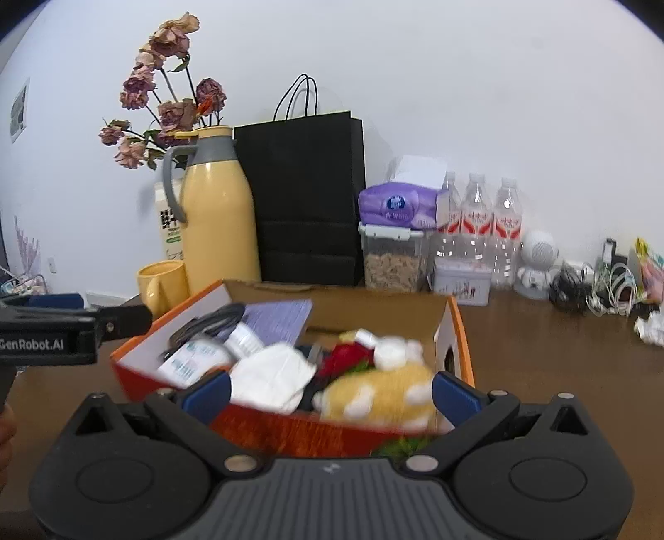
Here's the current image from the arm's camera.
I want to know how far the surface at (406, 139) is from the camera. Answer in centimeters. It's 54.6 cm away.
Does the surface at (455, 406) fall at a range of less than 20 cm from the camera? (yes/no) Yes.
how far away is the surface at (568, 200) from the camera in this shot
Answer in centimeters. That's 48.7 cm.
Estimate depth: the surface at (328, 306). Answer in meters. I'd say 0.417 m.
